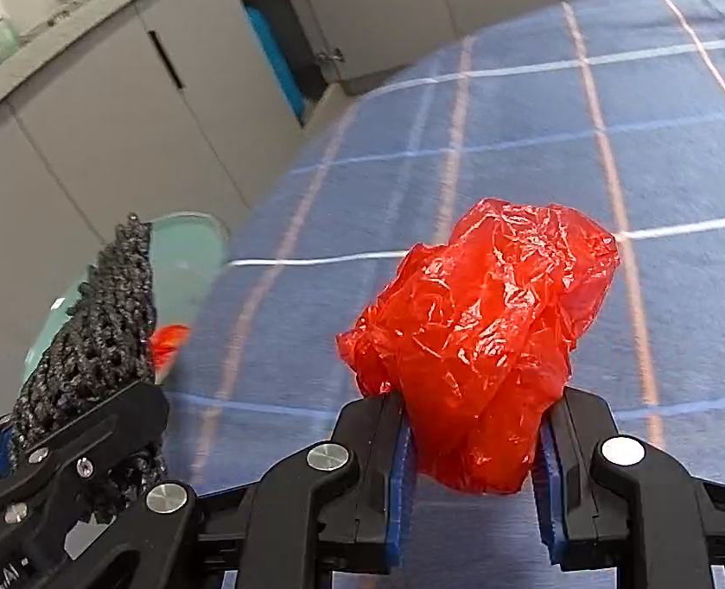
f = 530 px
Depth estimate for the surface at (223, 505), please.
80 millimeters
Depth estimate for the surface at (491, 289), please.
97 millimeters
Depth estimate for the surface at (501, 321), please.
92 millimeters
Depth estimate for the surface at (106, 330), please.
168 millimeters
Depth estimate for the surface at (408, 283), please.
107 millimeters
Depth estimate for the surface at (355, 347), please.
118 millimeters
